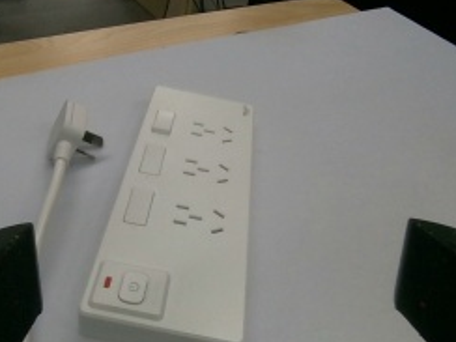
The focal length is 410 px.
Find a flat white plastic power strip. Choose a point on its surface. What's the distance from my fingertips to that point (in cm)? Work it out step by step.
Where the fingertips would meet: pixel (210, 242), depth ≈ 11.4 cm
Flat white plastic power strip: pixel (180, 215), depth ≈ 25.1 cm
Ahead = object depth - fingertip depth = 25.1 - 11.4 = 13.7 cm
Right of the fingertips ≈ -0.7 cm
Down from the fingertips ≈ -0.7 cm
Straight-line distance = sqrt(ahead^2 + right^2 + down^2) = sqrt(13.7^2 + (-0.7)^2 + (-0.7)^2) = 13.7 cm
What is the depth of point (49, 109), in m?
0.34
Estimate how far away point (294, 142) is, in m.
0.36
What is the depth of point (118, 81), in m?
0.38
